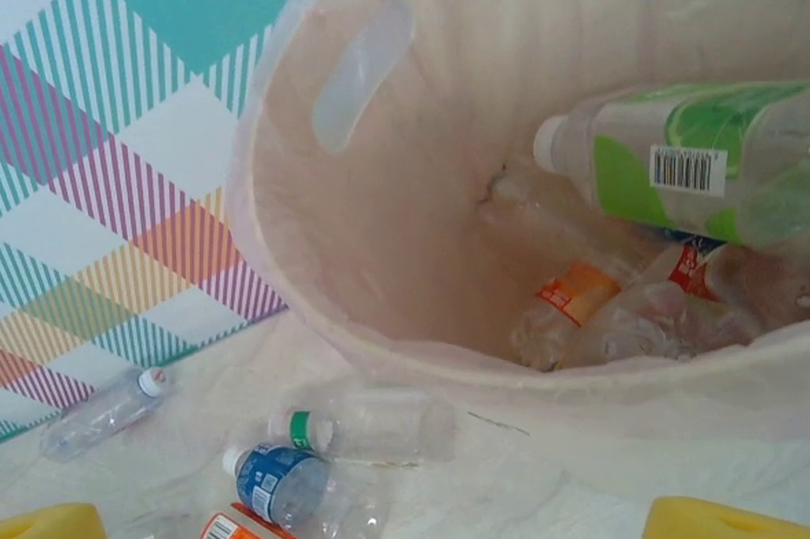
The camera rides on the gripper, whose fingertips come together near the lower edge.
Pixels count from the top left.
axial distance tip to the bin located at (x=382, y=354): 2.1 inches.
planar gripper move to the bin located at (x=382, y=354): 0.1 inches right, 0.2 inches up.
